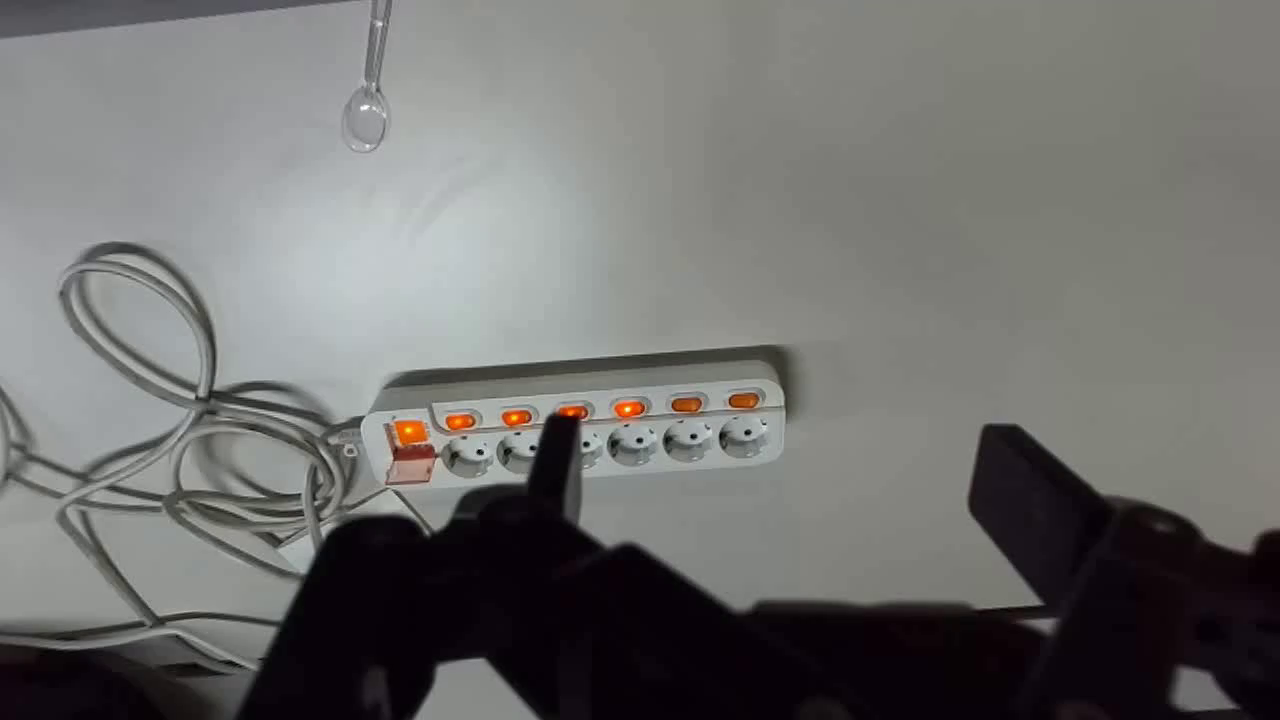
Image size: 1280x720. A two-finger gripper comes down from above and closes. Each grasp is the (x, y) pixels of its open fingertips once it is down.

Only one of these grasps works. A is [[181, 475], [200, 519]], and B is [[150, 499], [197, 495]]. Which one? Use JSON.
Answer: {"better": "A", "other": "finger_hits_object"}

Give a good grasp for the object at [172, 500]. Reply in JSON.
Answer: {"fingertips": [[170, 485], [228, 563]]}

